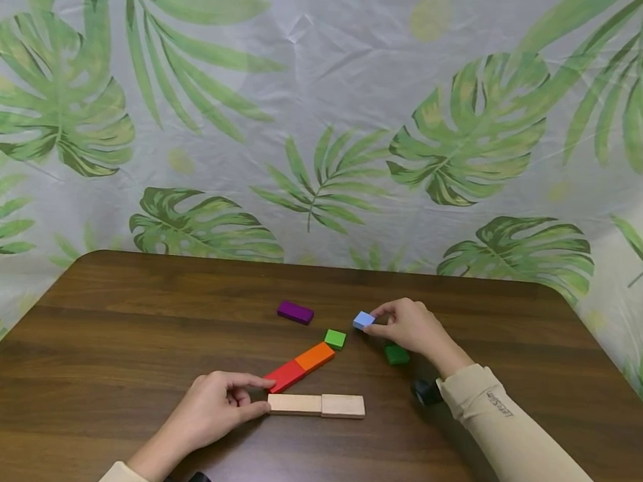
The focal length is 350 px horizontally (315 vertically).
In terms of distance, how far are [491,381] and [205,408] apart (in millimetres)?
335

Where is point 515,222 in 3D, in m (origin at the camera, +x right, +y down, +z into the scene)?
(0.345, -0.037, 0.646)

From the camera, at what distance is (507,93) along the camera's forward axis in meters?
0.494

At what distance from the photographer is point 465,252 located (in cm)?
70.9

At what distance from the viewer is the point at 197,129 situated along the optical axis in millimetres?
524

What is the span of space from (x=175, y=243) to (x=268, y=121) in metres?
0.357

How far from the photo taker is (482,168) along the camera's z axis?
57.8 cm

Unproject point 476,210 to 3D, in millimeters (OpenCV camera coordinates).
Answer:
(271, -60, 632)

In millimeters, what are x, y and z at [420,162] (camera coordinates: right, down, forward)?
(156, -139, 569)

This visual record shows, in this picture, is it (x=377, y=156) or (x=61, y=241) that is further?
(x=61, y=241)

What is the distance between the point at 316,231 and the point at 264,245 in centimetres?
11.7

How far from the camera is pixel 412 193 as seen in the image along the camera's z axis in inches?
23.87

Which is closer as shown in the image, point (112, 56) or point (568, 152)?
point (112, 56)

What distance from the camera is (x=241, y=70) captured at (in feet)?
1.524

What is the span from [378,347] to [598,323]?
415 millimetres

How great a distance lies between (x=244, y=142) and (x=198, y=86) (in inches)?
4.06

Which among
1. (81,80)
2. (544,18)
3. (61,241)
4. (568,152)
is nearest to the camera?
(544,18)

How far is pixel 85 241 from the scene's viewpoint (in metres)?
0.687

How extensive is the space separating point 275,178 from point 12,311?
473 millimetres

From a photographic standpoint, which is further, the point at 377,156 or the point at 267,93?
the point at 377,156

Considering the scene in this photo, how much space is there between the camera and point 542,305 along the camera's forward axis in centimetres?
72.2

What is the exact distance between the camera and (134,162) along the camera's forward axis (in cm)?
58.6

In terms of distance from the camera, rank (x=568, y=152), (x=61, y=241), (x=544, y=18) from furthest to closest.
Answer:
(x=61, y=241) > (x=568, y=152) > (x=544, y=18)
